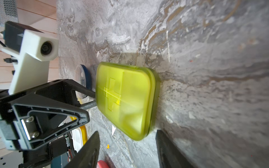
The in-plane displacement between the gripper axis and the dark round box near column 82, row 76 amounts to 10.2cm left and 0.7cm up.
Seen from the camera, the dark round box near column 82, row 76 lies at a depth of 20.4cm.
